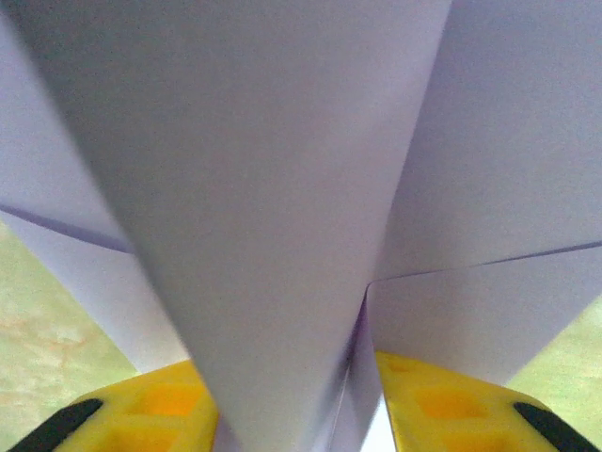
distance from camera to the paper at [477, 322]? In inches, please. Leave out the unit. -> 3.1
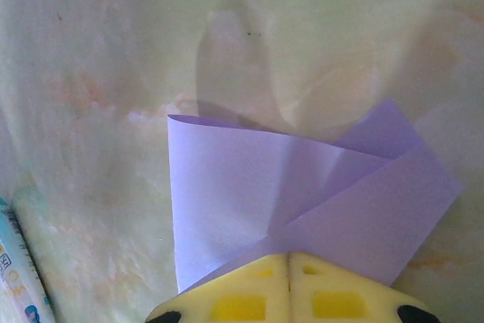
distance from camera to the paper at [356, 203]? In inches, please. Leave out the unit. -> 3.1
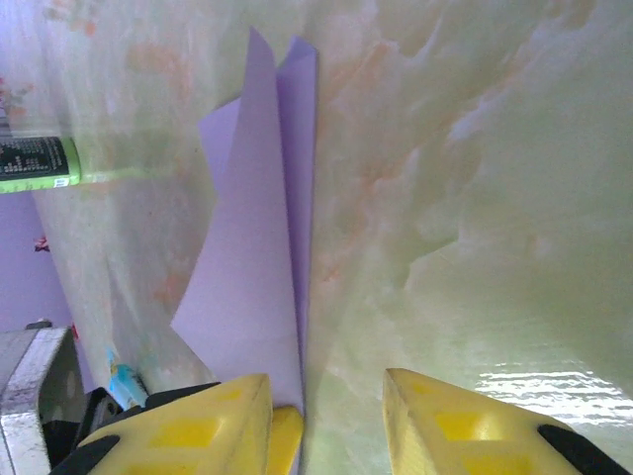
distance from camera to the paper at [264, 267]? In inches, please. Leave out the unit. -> 6.2
